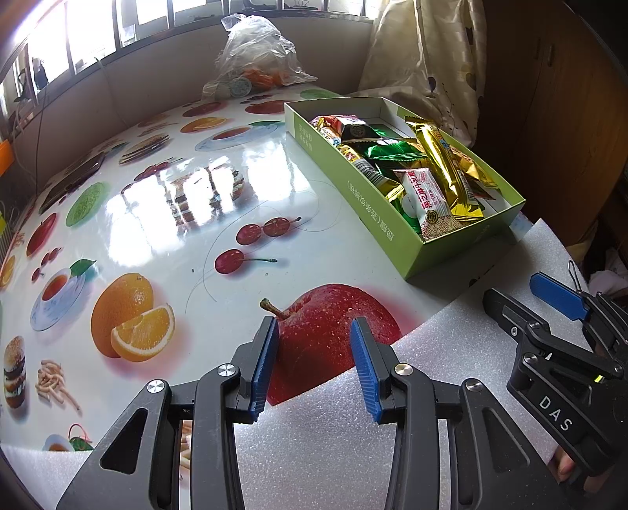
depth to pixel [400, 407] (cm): 6.3
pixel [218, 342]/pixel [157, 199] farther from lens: pixel [157, 199]
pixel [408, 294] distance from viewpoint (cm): 14.0
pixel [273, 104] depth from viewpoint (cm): 35.4
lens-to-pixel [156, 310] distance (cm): 13.0
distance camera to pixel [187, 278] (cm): 14.4
